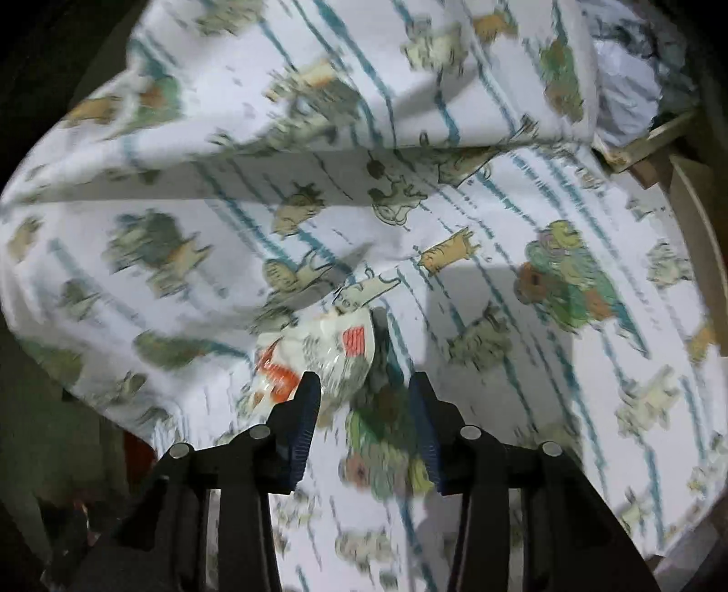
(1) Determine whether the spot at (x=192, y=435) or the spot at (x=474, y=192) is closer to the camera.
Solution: the spot at (x=474, y=192)
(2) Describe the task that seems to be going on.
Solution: The gripper seems to be reaching to pick up a crumpled white and red wrapper from a patterned cloth.
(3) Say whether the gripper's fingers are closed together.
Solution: No, they are apart.
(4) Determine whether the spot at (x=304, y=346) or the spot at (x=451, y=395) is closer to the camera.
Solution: the spot at (x=451, y=395)
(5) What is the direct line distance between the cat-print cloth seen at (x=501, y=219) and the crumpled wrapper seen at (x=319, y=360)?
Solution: 6.2 inches
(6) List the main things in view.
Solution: A black two-fingered gripper, a white cloth printed with cartoon animals and blue-green stripes, and a crumpled white wrapper with red markings are in view.
